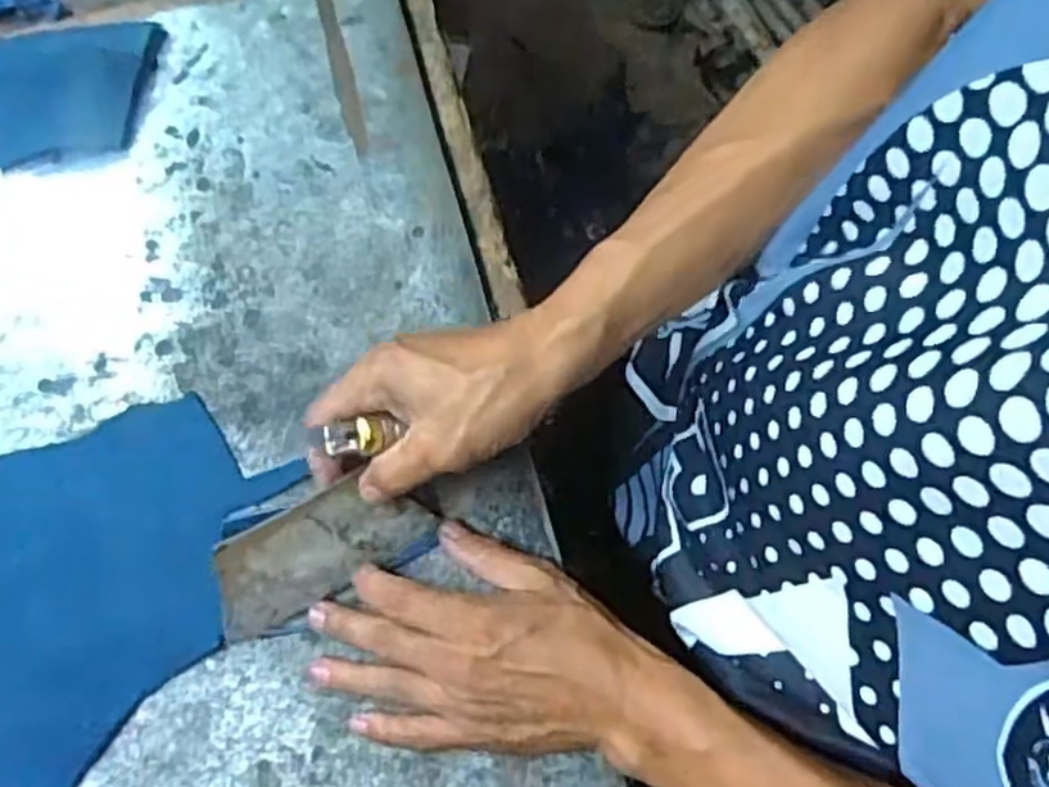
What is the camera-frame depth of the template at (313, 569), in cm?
44.6
